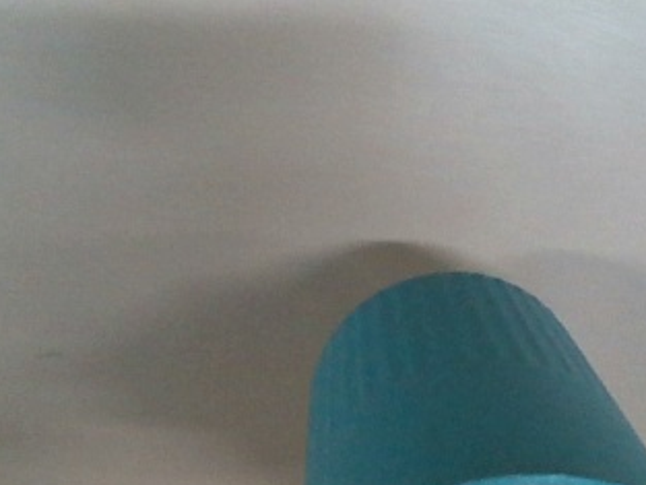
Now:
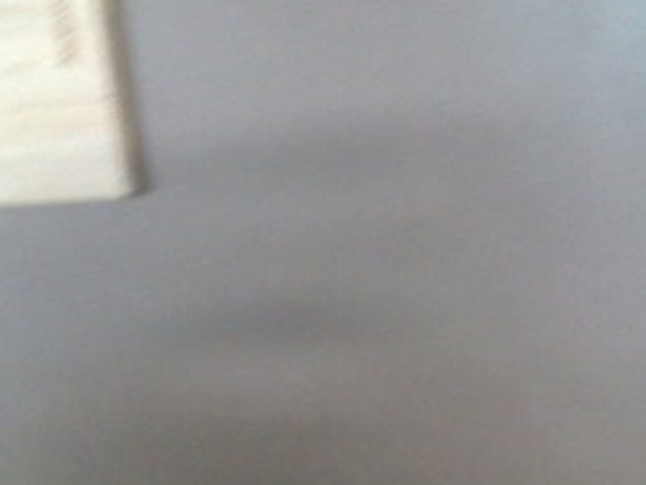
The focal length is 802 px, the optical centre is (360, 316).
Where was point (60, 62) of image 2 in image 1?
out of view
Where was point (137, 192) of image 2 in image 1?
out of view
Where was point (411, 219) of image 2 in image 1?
[31, 347]
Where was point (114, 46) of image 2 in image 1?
out of view
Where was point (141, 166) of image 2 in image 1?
out of view
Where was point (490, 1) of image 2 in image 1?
out of view
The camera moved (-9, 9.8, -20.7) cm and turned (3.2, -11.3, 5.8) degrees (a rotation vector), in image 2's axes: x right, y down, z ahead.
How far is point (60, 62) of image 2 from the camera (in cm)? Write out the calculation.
Same point in image 1: out of view, so can't triangulate
Estimated depth ~ 51.0 cm
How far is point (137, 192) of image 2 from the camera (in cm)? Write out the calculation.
Same point in image 1: out of view, so can't triangulate
Estimated depth ~ 54.2 cm
